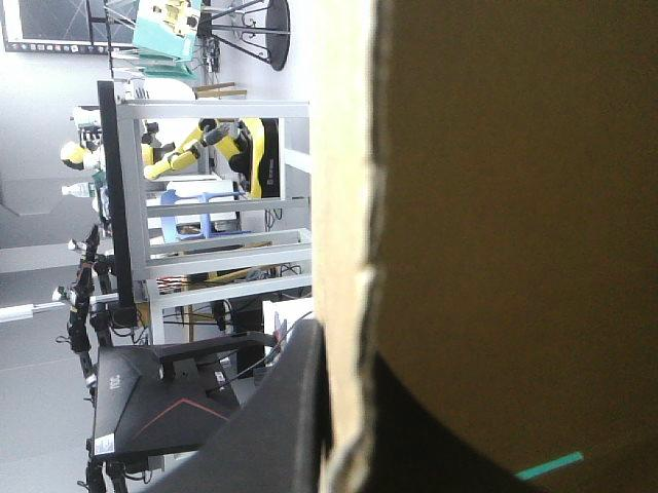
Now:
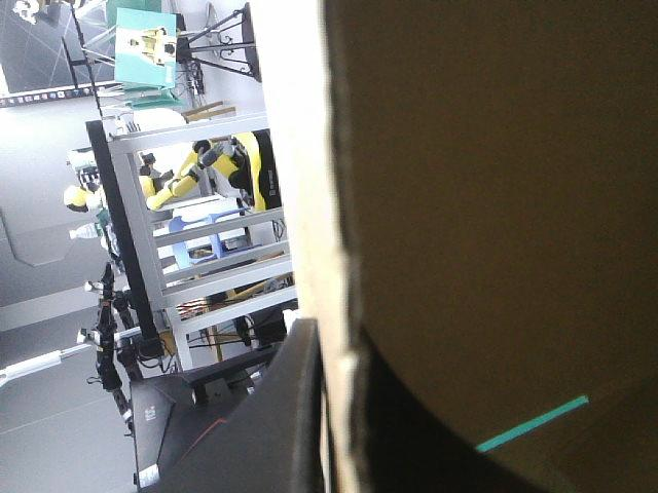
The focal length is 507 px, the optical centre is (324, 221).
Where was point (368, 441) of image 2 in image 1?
on the gripper
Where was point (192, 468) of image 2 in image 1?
on the gripper
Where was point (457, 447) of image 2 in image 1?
on the gripper
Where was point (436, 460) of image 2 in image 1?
on the gripper
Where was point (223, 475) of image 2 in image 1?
on the gripper
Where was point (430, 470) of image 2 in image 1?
on the gripper
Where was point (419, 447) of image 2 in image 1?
on the gripper
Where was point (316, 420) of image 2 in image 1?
on the gripper
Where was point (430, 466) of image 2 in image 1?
on the gripper
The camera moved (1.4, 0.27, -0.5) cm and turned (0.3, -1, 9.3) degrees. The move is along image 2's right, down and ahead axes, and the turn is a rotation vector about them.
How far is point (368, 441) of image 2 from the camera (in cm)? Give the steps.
Match in image 1: it moves with the camera, so can't triangulate
Depth by eye: about 6.9 cm
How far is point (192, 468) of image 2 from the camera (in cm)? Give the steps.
Match in image 1: it moves with the camera, so can't triangulate
Depth by eye: about 6.3 cm
